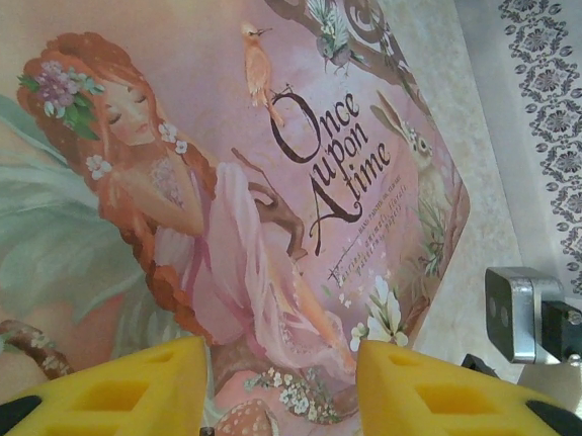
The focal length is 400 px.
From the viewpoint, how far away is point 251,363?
118 millimetres

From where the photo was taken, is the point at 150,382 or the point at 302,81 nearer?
the point at 150,382

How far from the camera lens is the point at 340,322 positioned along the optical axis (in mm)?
149

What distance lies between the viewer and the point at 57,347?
0.082 metres

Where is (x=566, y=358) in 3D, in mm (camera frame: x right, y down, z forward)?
(121, 62, 178)

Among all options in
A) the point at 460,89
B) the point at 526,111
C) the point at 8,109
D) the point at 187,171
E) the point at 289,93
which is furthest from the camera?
the point at 526,111

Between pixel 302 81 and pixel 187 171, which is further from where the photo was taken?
pixel 302 81

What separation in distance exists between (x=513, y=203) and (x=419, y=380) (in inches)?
25.32

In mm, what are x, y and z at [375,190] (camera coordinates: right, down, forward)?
(37, -12, 179)

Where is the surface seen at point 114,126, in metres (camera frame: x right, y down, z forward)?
(-0.045, -0.023, 0.100)

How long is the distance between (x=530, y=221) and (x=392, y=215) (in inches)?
21.02

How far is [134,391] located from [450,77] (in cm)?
53.3

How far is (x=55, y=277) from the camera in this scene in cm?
8.4

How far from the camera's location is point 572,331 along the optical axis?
0.178 m

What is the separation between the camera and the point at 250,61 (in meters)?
0.138

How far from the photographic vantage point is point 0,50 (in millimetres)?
84

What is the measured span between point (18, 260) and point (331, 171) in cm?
11.1

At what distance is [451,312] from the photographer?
0.394m

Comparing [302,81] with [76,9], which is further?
[302,81]

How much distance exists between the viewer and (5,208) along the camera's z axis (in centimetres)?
8.0

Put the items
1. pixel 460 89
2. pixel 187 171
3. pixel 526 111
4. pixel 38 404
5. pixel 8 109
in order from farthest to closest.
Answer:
pixel 526 111 → pixel 460 89 → pixel 187 171 → pixel 8 109 → pixel 38 404

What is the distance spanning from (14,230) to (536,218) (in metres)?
0.679

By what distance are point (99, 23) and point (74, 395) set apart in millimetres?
89
